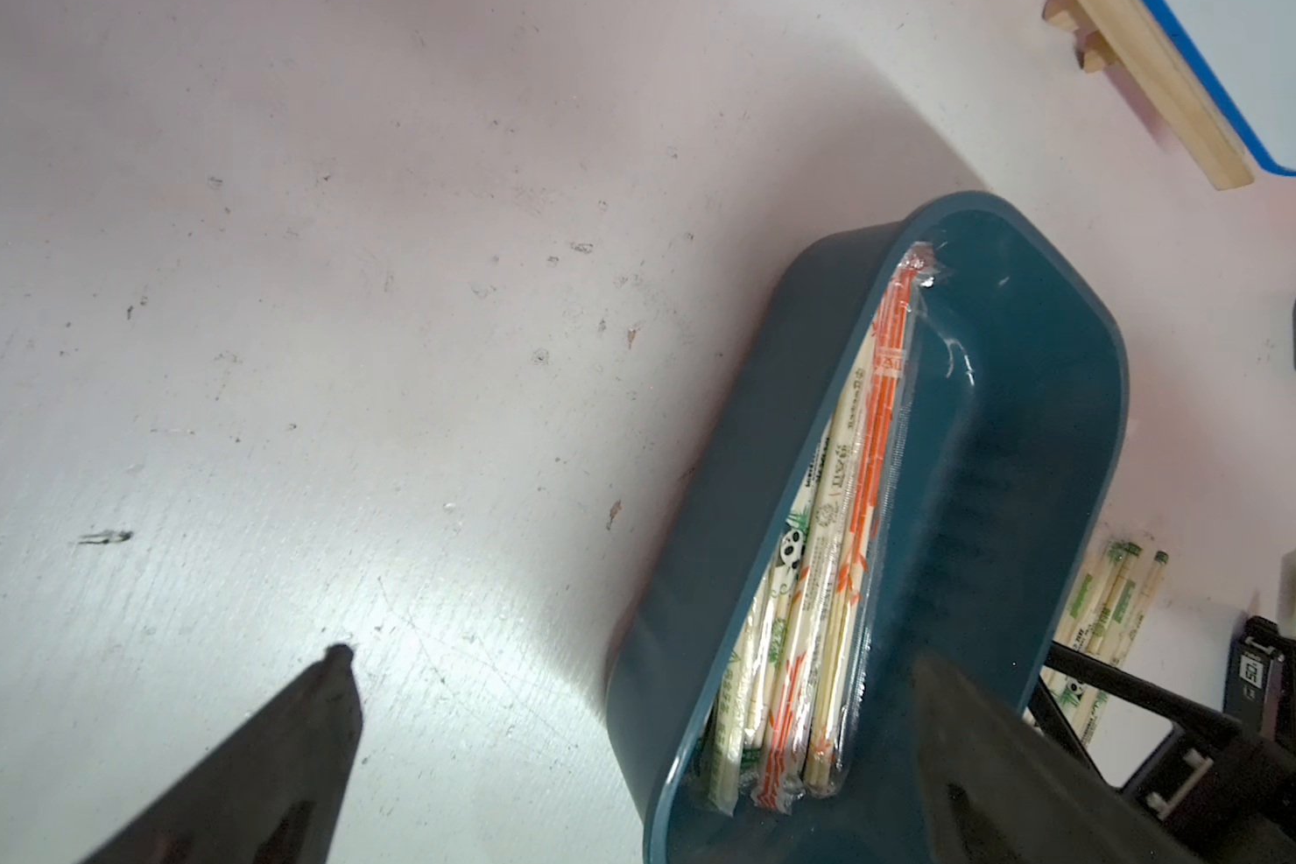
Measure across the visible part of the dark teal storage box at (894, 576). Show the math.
Real size ≈ 16.1 cm
Opposite edges: (688, 489), (1048, 641)
Apparent size = √((1048 − 688)² + (641 − 489)²) = 391 px
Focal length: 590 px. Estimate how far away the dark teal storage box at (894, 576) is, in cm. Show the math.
Distance = focal length × real size ÷ apparent size = 590 × 16.1 ÷ 391 = 24.3 cm
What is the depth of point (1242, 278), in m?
0.403
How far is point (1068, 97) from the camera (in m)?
0.296
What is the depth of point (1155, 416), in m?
0.376
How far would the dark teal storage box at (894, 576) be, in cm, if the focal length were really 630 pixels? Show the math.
Distance = focal length × real size ÷ apparent size = 630 × 16.1 ÷ 391 = 25.9 cm
